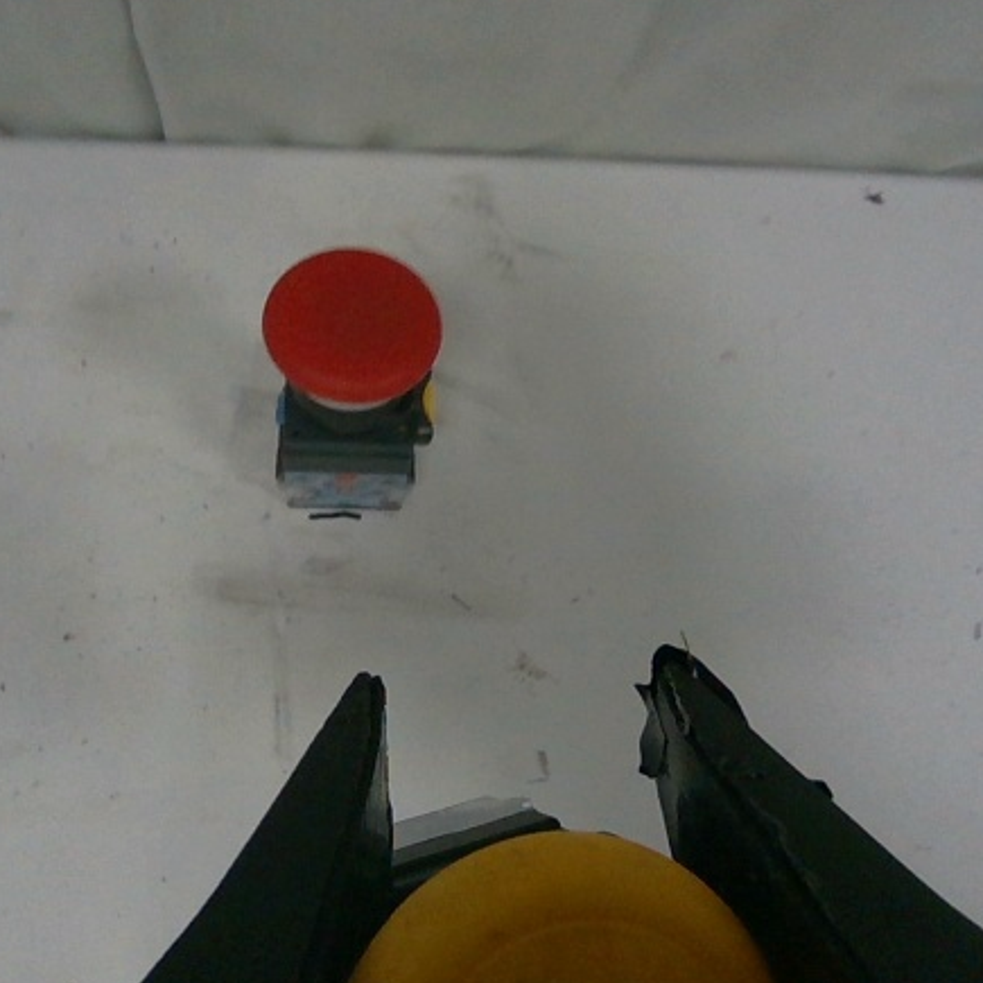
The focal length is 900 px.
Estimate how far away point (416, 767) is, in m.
0.23
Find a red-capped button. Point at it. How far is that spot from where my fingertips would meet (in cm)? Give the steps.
Where the fingertips would meet: at (478, 686), depth ≈ 10.0 cm
Red-capped button: at (349, 319), depth ≈ 20.0 cm
Ahead = object depth - fingertip depth = 20.0 - 10.0 = 10.0 cm
Right of the fingertips ≈ -2.1 cm
Down from the fingertips ≈ -5.9 cm
Distance = √(ahead² + right² + down²) = √(10.0² + (-2.1)² + (-5.9)²) = 11.8 cm
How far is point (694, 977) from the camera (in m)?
0.07
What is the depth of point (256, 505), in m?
0.26
